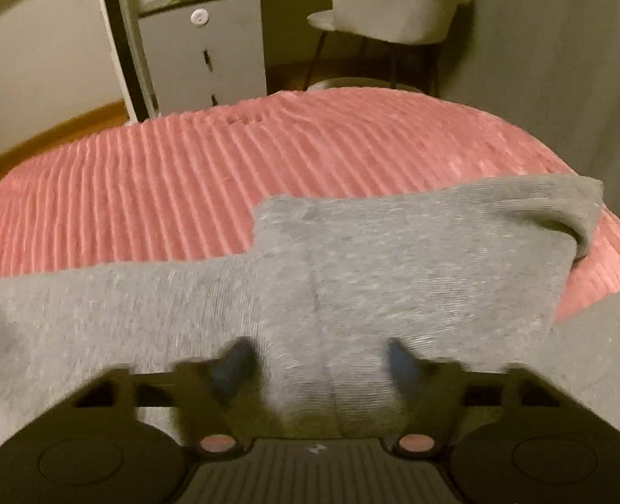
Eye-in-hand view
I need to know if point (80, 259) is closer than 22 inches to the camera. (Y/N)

Y.

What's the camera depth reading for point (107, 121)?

About 53.7 inches.

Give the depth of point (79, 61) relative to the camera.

About 44.0 inches.

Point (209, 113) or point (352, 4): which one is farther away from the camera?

Point (352, 4).

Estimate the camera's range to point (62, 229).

About 9.5 inches.

